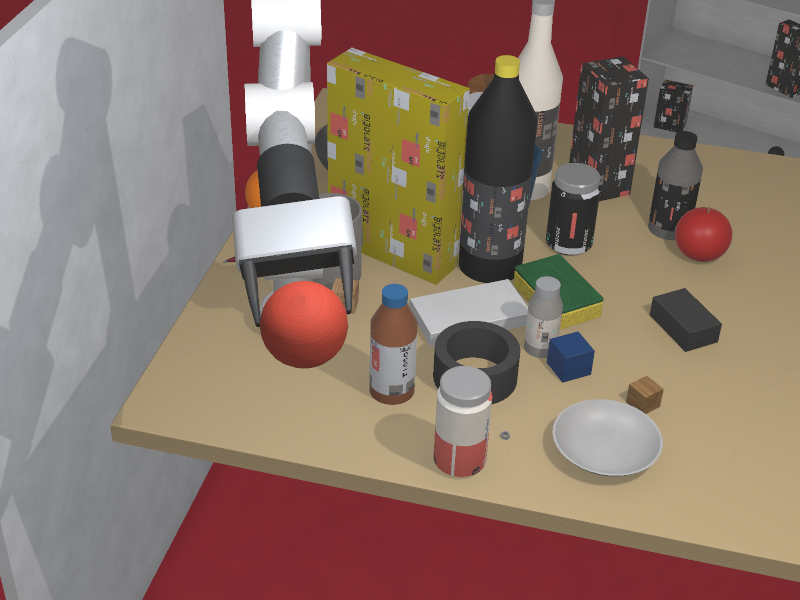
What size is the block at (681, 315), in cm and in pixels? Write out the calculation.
Actual size ≈ 9.0 cm
Edges: (661, 295), (710, 344)
Size in the image = √((710 − 661)² + (344 − 295)²) = 69 px
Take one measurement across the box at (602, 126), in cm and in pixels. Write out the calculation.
Actual size ≈ 9.6 cm
Edges: (574, 123), (639, 132)
Size in the image = √((639 − 574)² + (132 − 123)²) = 66 px
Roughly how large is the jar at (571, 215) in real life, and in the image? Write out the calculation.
Actual size ≈ 12.7 cm
Edges: (566, 254), (579, 163)
Size in the image = √((579 − 566)² + (254 − 163)²) = 92 px
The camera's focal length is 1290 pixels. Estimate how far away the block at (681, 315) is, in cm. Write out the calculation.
Depth = focal length × actual size / size in the image = 1290 × 9.0 / 69 = 168.3 cm
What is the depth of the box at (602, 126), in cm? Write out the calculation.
Depth = focal length × actual size / size in the image = 1290 × 9.6 / 66 = 187.6 cm
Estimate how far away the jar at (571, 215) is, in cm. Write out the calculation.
Depth = focal length × actual size / size in the image = 1290 × 12.7 / 92 = 178.1 cm
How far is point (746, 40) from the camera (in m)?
3.460
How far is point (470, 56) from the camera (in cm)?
389.4
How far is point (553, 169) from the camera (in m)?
1.983
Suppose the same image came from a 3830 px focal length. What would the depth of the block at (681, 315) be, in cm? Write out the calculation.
Depth = focal length × actual size / size in the image = 3830 × 9.0 / 69 = 499.6 cm
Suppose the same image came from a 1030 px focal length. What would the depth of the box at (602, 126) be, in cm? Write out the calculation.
Depth = focal length × actual size / size in the image = 1030 × 9.6 / 66 = 149.8 cm
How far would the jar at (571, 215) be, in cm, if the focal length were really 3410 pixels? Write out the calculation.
Depth = focal length × actual size / size in the image = 3410 × 12.7 / 92 = 470.7 cm
